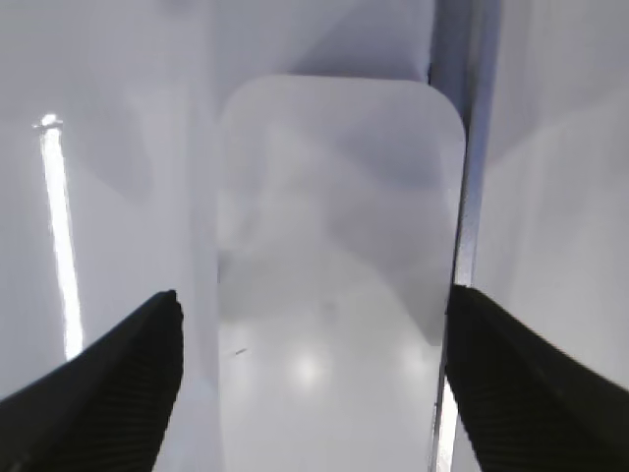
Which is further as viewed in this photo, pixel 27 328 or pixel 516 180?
pixel 27 328

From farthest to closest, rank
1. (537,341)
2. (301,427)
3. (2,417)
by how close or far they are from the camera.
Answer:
(301,427)
(537,341)
(2,417)

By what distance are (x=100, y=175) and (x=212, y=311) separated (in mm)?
64

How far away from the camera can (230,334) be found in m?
0.163

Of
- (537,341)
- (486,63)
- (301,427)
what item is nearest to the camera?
(537,341)

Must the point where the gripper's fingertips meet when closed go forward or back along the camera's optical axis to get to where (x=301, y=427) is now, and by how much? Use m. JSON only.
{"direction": "forward", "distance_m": 0.051}

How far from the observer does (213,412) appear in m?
0.197

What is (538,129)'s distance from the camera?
0.153m

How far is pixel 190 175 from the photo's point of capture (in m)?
0.168

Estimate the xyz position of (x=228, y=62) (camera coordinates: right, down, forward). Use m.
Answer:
(-0.028, -0.050, 0.154)

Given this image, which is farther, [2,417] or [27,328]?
[27,328]

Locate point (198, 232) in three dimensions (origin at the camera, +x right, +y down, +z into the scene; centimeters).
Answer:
(-4.3, 0.5, 17.4)

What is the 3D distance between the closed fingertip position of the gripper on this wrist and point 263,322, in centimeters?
4.4

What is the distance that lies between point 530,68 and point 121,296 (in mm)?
163

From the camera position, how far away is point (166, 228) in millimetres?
175

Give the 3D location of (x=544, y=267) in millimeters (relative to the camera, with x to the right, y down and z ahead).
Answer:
(78, 17, 166)

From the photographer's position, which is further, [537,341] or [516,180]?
[516,180]

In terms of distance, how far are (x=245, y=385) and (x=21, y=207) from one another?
0.105m

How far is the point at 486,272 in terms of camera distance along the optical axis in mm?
169

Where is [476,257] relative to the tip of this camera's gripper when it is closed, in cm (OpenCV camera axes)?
(5.6, -1.2, 4.7)

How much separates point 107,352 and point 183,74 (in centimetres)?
10.0

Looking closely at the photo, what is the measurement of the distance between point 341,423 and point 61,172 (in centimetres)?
13.3

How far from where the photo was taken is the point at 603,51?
14.4 centimetres

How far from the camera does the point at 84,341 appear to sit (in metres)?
0.194

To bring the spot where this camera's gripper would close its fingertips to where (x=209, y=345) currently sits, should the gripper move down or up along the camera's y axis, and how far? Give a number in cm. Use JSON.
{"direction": "down", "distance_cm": 2.4}

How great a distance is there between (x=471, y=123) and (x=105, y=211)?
0.428 ft

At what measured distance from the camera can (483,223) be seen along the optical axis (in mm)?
164
